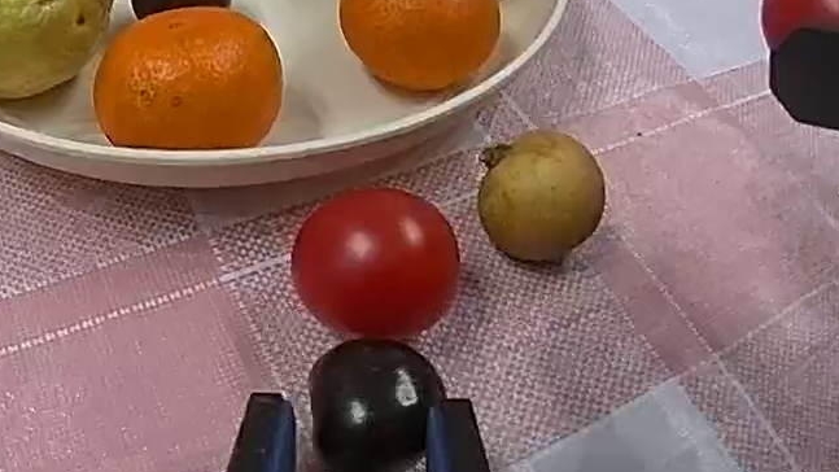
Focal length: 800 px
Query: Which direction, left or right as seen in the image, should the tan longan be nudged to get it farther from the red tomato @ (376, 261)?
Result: right
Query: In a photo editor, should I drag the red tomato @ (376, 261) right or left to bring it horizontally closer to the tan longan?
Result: right
